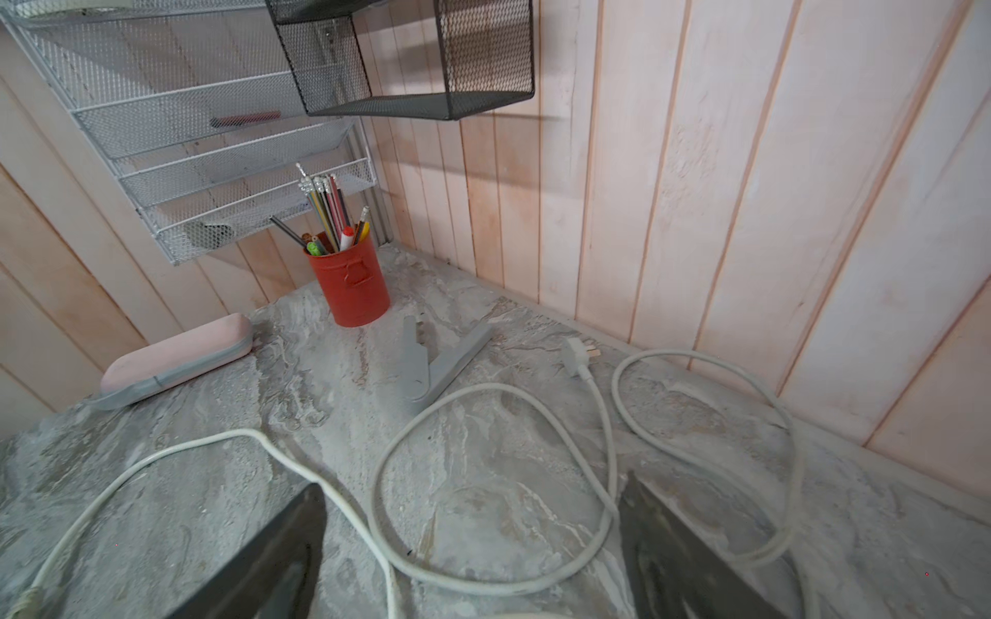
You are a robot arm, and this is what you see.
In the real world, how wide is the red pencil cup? 8.5 centimetres.
